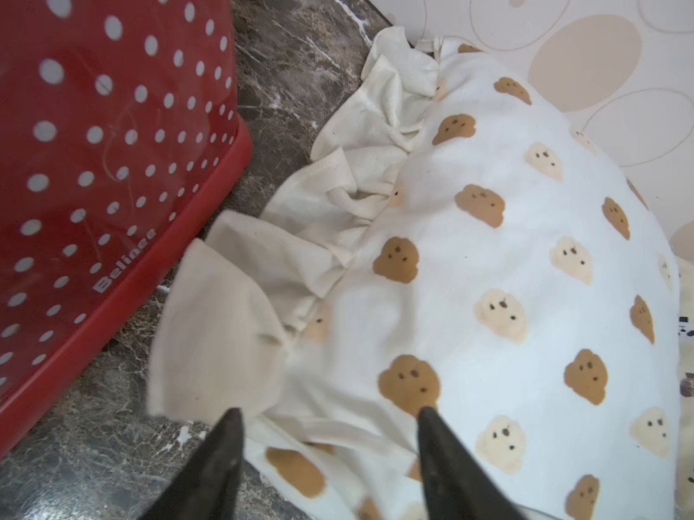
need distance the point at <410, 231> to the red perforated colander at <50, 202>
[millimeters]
Around 180 millimetres, point to point.
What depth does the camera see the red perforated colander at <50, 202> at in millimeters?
97 millimetres, roughly.
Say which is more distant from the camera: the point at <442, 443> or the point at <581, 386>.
The more distant is the point at <581, 386>.
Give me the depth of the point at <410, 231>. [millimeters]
It's 200 millimetres away.
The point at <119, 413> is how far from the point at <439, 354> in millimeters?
That's roughly 209 millimetres.
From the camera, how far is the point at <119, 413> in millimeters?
184 millimetres or so.
